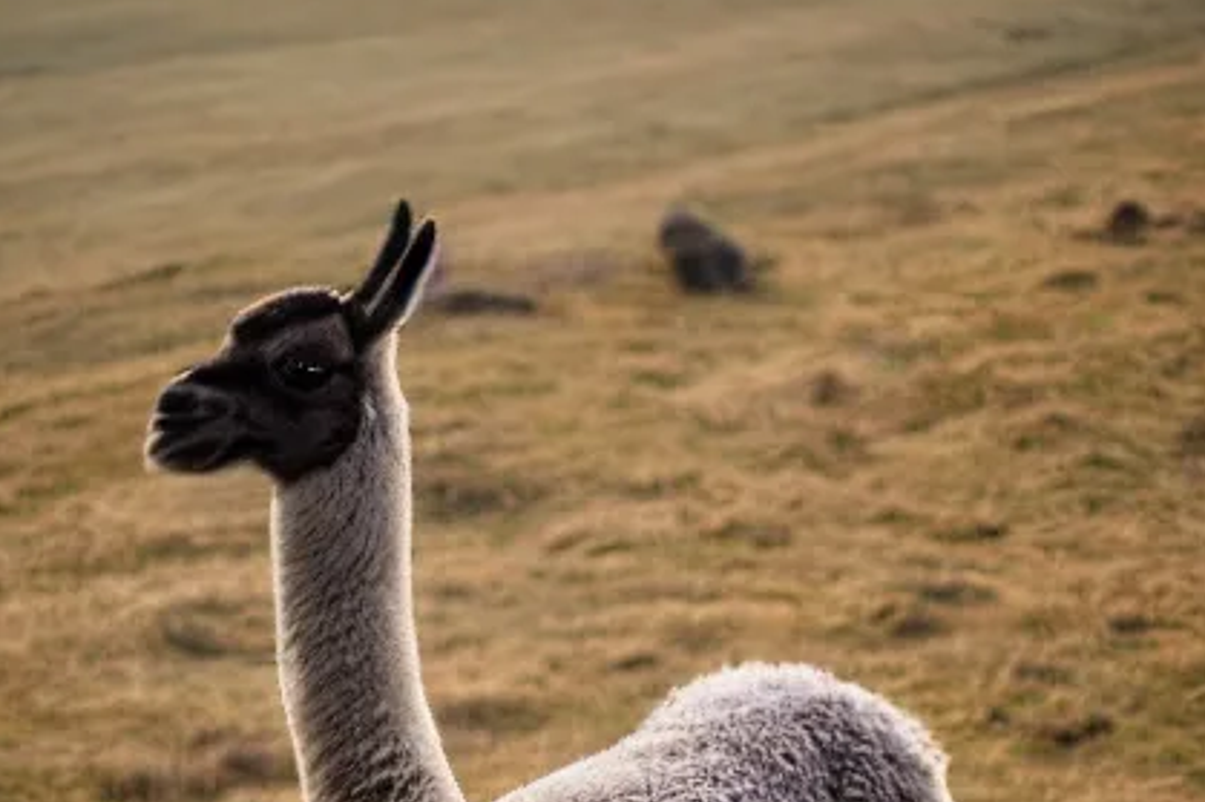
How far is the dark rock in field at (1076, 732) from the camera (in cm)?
931.2
